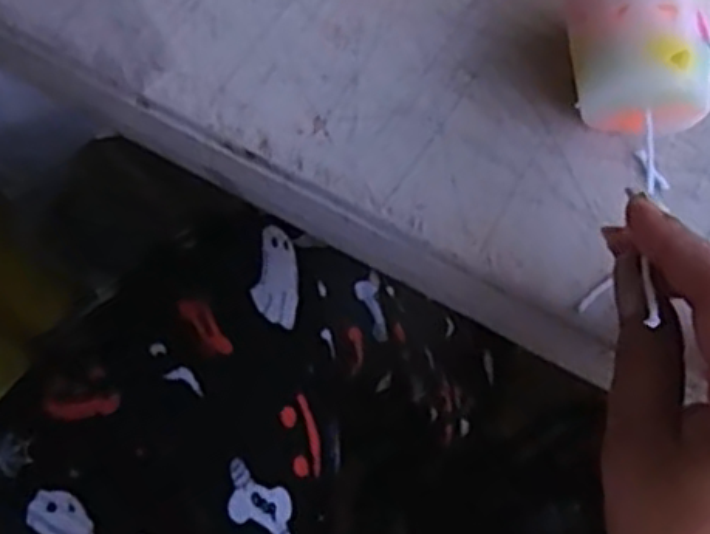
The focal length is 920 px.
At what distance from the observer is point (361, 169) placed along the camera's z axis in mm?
356

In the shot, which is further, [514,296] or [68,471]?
[68,471]

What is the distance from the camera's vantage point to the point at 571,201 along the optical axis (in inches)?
13.68

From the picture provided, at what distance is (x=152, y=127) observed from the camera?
382 millimetres

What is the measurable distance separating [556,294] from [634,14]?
0.104 meters

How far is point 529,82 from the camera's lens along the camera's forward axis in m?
0.364

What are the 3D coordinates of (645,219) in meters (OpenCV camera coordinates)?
(0.088, -0.014, 0.274)

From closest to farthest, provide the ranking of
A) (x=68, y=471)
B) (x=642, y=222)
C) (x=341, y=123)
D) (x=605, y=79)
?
(x=642, y=222) → (x=605, y=79) → (x=341, y=123) → (x=68, y=471)

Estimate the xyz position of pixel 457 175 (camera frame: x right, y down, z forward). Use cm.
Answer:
(3.9, -3.5, 35.2)

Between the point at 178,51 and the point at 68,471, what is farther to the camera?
the point at 68,471

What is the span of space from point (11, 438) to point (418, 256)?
233 mm

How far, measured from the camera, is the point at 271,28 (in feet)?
1.243

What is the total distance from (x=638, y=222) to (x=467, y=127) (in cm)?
10.2

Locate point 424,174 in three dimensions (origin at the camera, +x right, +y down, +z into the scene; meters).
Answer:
(0.027, -0.036, 0.352)

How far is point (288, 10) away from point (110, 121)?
9.2 cm

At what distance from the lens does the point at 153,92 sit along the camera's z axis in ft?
1.219

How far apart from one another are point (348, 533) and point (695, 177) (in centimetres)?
43.7

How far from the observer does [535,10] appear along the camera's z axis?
37.2cm

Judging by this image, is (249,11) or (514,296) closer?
(514,296)

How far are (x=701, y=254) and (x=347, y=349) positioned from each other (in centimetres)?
33.8

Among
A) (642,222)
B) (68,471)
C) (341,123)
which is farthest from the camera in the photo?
(68,471)

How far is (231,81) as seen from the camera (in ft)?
1.217

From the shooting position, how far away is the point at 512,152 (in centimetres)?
35.5
